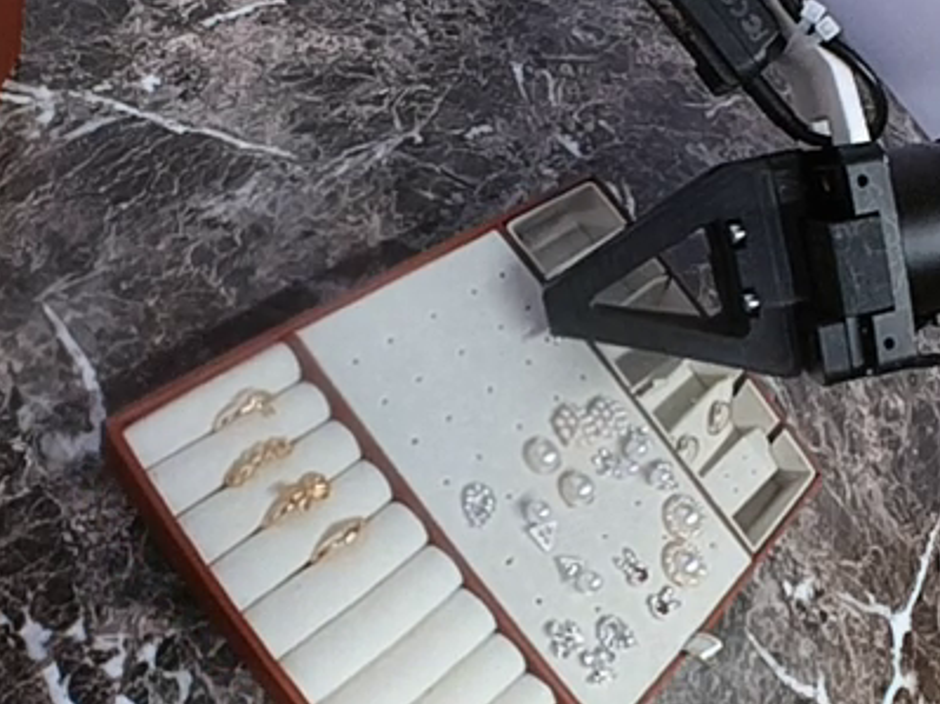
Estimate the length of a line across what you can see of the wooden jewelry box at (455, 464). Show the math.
True size ≈ 15.0 cm
Endpoints: (329, 308), (645, 701)
Apparent size = √((645 - 329)² + (701 - 308)²) = 504 px
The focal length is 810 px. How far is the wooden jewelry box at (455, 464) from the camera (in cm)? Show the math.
Depth = focal length · true size / apparent size = 810 · 15.0 / 504 = 24.1 cm
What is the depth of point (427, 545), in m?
0.22
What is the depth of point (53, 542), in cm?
19.1
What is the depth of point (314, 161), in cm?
28.5
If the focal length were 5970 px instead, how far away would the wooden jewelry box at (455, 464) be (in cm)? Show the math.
Depth = focal length · true size / apparent size = 5970 · 15.0 / 504 = 177.7 cm
